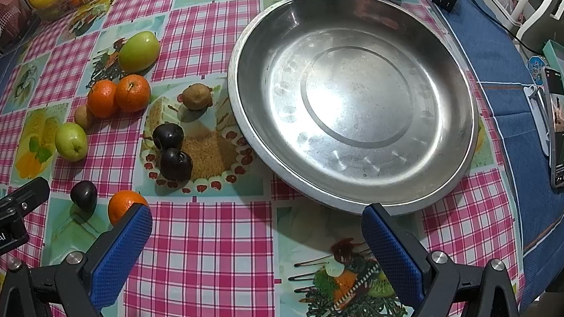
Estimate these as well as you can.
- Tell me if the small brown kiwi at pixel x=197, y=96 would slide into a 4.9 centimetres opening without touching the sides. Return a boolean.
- True
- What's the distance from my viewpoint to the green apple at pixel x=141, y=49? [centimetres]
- It's 22.7 centimetres away.
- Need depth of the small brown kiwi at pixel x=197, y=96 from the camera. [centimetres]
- The depth is 20.8 centimetres.
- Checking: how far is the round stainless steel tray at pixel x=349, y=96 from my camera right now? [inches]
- Close to 8.5 inches.
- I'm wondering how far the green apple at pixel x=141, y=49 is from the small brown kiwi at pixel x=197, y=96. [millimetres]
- My estimate is 91 millimetres.
